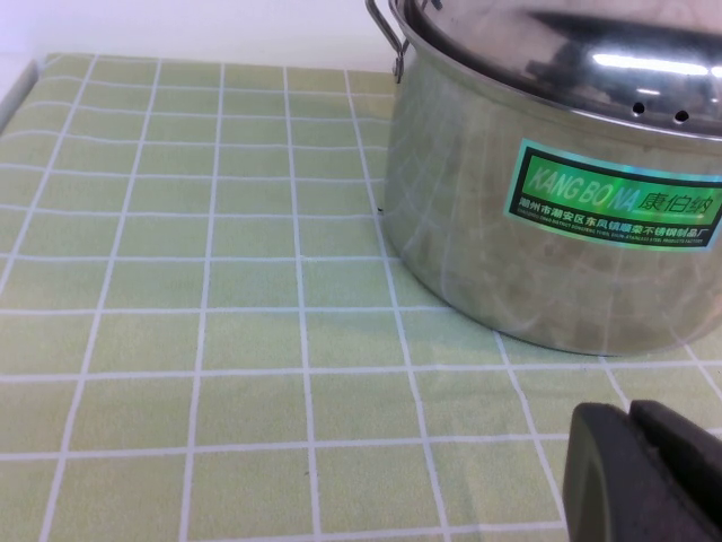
Less than 0.2 meters between the lens and the spot at 168,255? Write 1 for yes and 0 for no. Answer: 0
Can you tell how far the spot at 423,417 is from the camera? Report lengths in meters. Answer: Looks like 0.317 meters.
Let me know the depth of the spot at 217,364. Report lengths in meters. Answer: Maybe 0.332 meters.
what depth is the spot at 653,89 at
Report lengths in meters. Answer: About 0.256 meters from the camera.
Seen from the camera, which is farther off, the spot at 211,373 or the spot at 121,122? Answer: the spot at 121,122
how about the spot at 200,78, is it farther than 1.1 meters from the camera
Write 1 for yes and 0 for no. Answer: 0
